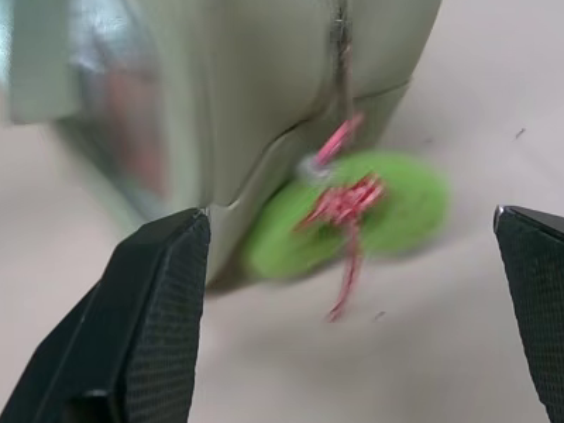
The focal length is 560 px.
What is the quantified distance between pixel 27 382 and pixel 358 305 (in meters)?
0.15

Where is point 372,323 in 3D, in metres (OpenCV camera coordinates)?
(0.033, 0.040, 0.202)

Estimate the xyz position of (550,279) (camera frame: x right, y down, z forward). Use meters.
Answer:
(0.040, 0.010, 0.083)

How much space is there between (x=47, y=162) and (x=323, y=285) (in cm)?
12.4

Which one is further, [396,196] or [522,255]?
[396,196]

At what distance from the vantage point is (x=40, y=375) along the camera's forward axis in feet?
0.21

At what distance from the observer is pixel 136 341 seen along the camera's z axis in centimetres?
6.6

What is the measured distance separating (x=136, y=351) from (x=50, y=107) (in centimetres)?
13.7

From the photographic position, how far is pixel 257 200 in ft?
0.57

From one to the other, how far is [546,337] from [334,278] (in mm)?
130

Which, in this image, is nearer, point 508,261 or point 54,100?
point 508,261

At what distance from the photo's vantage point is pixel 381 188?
7.27 inches

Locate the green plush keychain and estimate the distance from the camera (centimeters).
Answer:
(347,215), 18.6 centimeters

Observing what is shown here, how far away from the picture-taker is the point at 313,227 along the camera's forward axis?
7.42 inches

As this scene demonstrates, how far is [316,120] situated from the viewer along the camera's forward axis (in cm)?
16.2

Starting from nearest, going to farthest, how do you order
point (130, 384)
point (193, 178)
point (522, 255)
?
1. point (130, 384)
2. point (522, 255)
3. point (193, 178)

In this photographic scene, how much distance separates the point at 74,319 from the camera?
6.9 centimetres

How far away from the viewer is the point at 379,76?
0.17 meters
